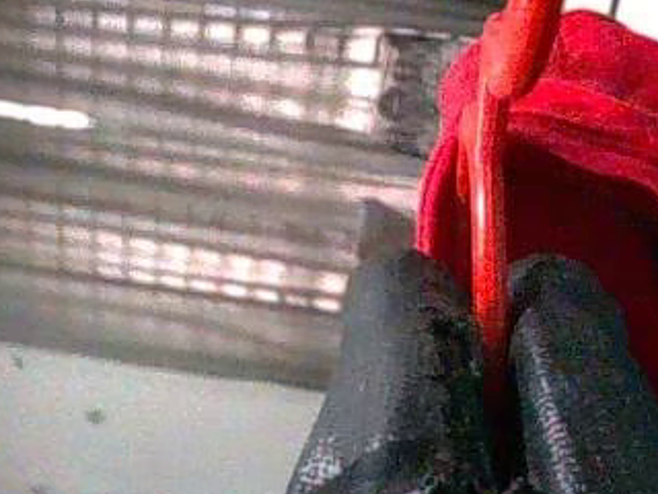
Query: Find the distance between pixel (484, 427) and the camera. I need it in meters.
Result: I'd say 0.067 m.
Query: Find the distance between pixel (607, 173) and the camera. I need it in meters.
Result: I'd say 0.125 m.
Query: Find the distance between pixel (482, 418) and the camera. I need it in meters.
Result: I'd say 0.067 m.
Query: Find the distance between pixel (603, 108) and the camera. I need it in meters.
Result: I'd say 0.137 m.
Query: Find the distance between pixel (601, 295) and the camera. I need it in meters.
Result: I'd say 0.080 m.
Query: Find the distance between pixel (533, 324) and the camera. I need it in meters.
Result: I'd say 0.074 m.
